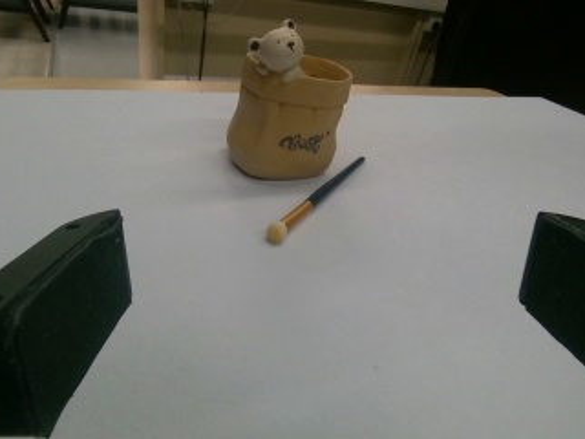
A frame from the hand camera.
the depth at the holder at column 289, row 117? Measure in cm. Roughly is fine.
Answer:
about 27 cm
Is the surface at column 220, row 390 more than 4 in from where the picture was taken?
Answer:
yes
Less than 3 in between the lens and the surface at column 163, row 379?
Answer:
no
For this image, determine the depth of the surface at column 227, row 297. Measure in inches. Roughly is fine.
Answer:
about 8 in
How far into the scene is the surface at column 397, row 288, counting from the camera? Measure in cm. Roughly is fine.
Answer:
about 22 cm
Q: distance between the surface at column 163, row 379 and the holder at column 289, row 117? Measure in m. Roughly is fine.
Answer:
about 0.18 m
